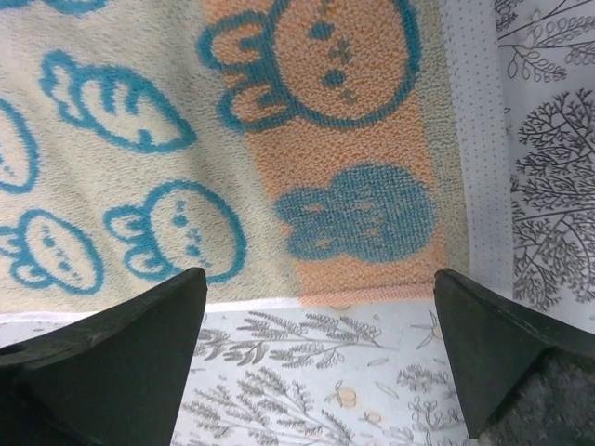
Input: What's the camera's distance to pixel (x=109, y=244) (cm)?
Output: 19.9
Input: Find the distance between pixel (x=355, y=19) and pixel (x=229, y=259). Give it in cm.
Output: 11.0
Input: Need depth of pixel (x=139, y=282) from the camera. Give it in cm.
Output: 20.5
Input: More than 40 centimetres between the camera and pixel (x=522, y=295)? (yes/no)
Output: no
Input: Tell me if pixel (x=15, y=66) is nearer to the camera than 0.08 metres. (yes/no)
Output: no
